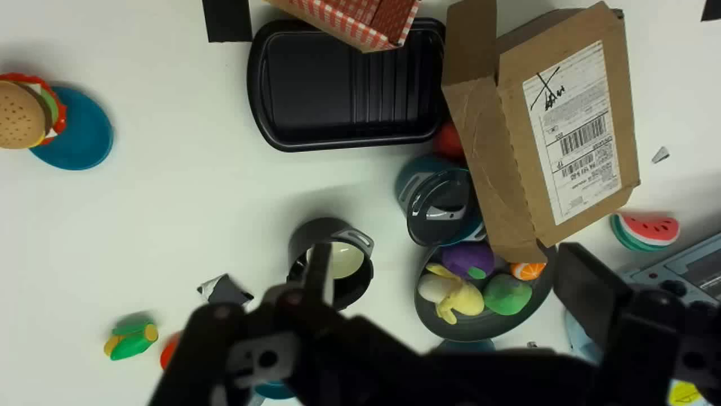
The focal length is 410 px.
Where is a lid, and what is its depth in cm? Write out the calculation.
Position in the image: (441, 212)
Edge pixels: (406, 216), (475, 201)
Apparent span = √((475 - 406)² + (216 - 201)²) = 71 px
Physical span ≈ 9.4 cm
Distance from the camera = focal length × physical span / apparent span = 410 × 9.4 / 71 = 54.3 cm
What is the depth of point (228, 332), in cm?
10.0
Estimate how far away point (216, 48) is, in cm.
47.1
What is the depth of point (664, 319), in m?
0.104
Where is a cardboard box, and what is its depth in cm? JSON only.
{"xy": [537, 83], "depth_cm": 43.6}
